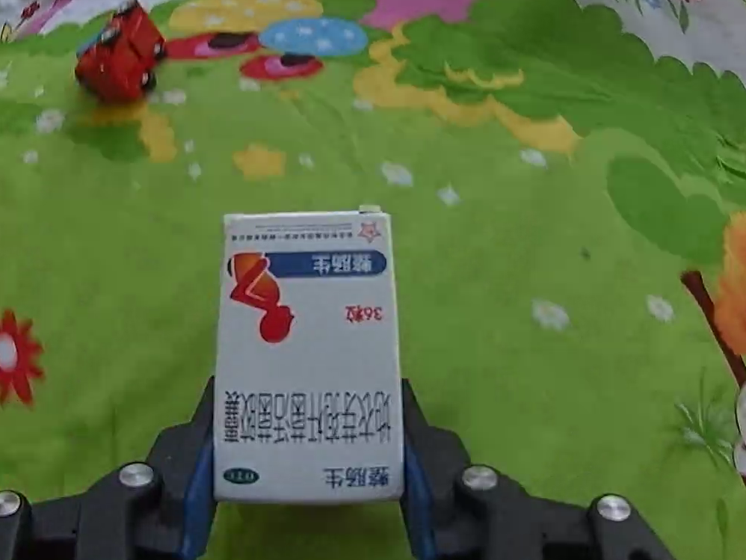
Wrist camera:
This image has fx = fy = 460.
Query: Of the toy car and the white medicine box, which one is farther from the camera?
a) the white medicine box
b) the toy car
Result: b)
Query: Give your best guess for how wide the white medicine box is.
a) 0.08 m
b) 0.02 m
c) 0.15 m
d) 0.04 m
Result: d)
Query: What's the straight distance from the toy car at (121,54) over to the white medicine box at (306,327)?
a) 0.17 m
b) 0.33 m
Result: a)
